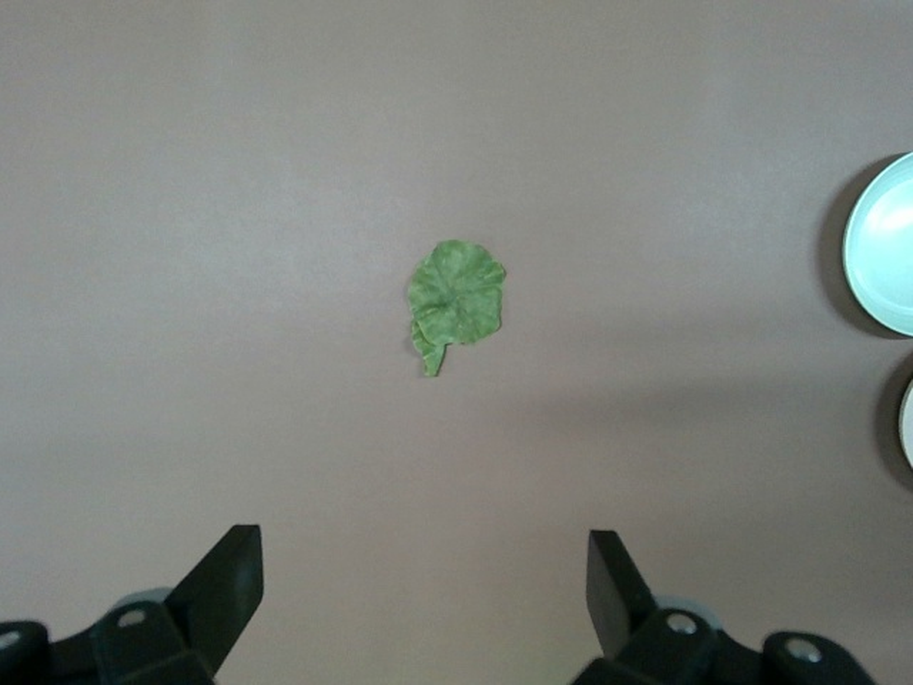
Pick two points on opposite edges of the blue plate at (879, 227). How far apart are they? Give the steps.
Actual size ≈ 14.8 cm
Edge pixels: (878, 176), (878, 320)
Size in pixels = 320 − 176 = 144 px
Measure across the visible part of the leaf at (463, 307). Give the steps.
Actual size ≈ 9.7 cm
Edge pixels: (411, 307), (500, 307)
Size in pixels = 500 − 411 = 89 px
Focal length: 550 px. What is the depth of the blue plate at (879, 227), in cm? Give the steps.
Depth = focal length × actual size ÷ size in pixels = 550 × 14.8 ÷ 144 = 56.5 cm
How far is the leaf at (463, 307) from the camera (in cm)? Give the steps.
Depth = focal length × actual size ÷ size in pixels = 550 × 9.7 ÷ 89 = 59.9 cm
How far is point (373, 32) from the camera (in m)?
0.57
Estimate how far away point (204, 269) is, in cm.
61.0
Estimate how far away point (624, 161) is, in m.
0.58
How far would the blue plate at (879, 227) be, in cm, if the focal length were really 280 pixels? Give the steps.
Depth = focal length × actual size ÷ size in pixels = 280 × 14.8 ÷ 144 = 28.8 cm
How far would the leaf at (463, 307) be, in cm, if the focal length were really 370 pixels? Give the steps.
Depth = focal length × actual size ÷ size in pixels = 370 × 9.7 ÷ 89 = 40.3 cm
